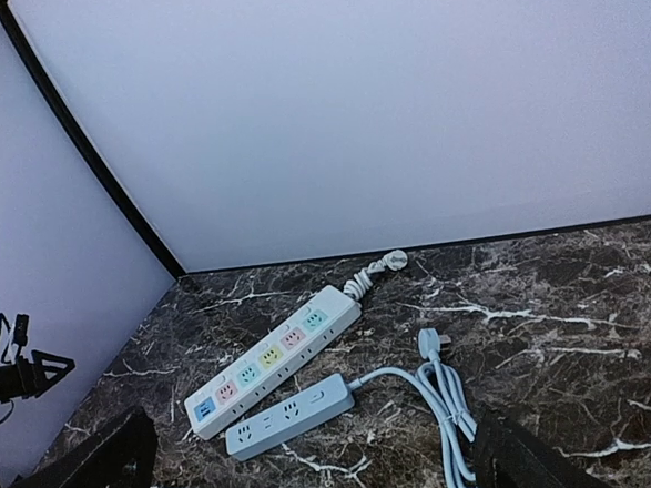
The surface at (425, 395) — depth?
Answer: 36.1 centimetres
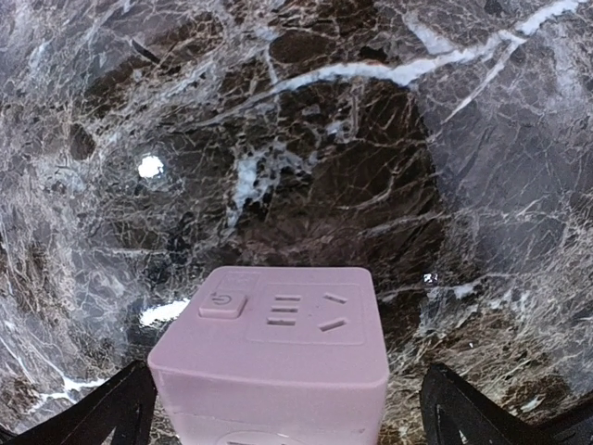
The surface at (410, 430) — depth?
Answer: 14.0 centimetres
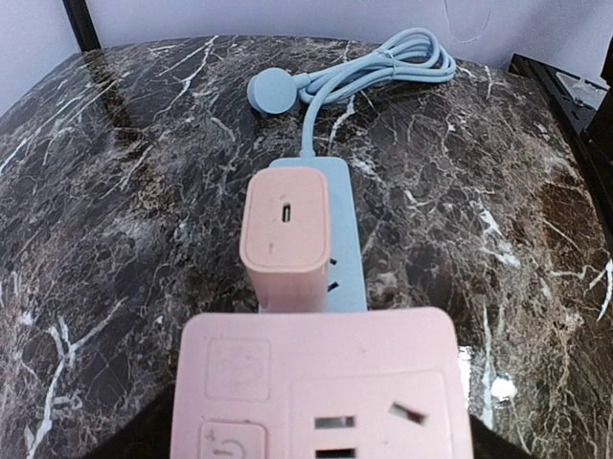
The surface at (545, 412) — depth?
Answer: 11.4 centimetres
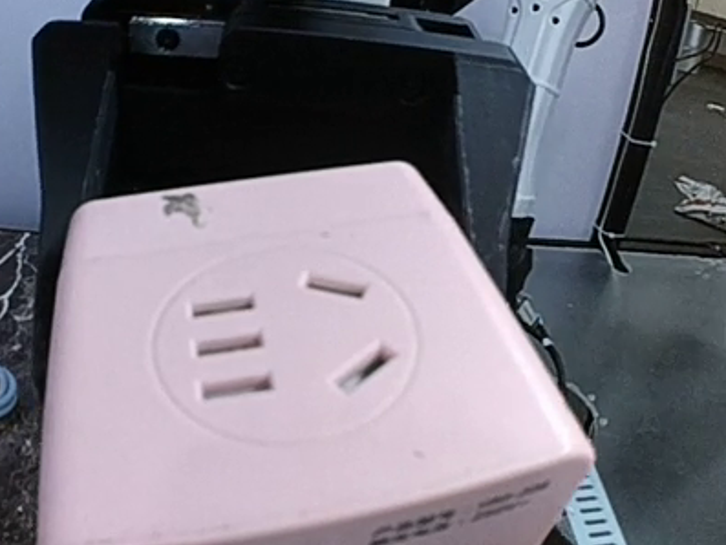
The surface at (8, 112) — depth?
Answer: 63.6 centimetres
